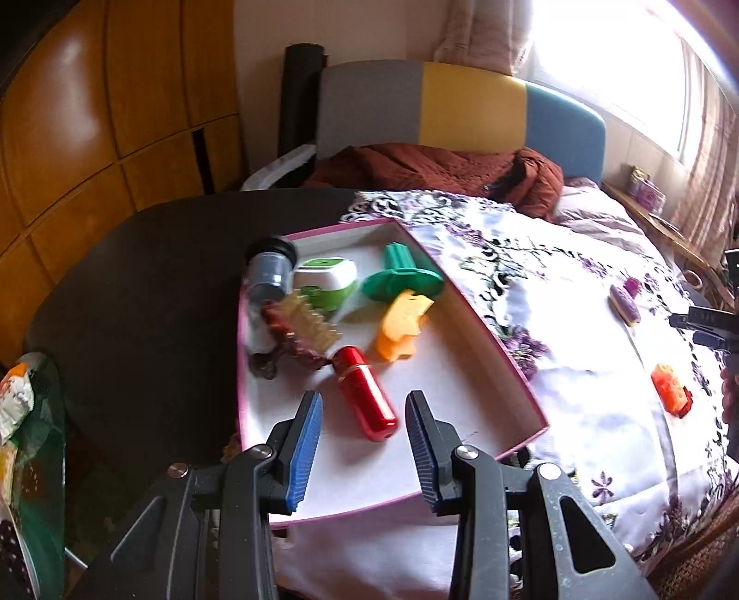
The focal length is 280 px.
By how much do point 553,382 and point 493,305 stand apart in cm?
10.7

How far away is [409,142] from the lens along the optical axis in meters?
0.837

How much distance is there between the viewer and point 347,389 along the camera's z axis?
0.623 ft

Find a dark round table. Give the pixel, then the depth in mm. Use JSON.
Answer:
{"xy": [139, 286], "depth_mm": 322}

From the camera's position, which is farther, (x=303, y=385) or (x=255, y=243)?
(x=255, y=243)

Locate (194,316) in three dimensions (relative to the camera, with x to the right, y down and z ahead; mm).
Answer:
(-187, -6, 275)

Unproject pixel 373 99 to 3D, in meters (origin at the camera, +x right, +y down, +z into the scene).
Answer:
(0.035, -0.785, 0.773)

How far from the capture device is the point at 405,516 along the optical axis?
14.5 cm

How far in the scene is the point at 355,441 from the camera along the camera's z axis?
0.180 meters

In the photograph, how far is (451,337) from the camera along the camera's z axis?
9.55 inches

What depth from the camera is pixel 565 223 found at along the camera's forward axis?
57.1 cm

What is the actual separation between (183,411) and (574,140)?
128.3cm

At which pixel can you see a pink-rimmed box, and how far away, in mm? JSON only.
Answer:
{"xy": [517, 376], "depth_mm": 179}

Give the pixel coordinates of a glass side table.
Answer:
(28,453)

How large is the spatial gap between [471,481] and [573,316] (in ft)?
0.985

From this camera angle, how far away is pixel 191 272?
333 millimetres

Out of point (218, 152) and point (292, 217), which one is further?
point (218, 152)

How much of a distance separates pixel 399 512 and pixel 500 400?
113mm

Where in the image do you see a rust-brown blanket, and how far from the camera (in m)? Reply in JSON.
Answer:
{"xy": [439, 169], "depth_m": 0.696}

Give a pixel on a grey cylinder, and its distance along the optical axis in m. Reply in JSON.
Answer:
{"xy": [270, 273], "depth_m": 0.251}

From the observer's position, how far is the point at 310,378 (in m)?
0.216

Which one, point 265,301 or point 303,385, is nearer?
point 303,385

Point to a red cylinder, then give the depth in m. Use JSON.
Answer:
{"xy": [367, 399], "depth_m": 0.180}
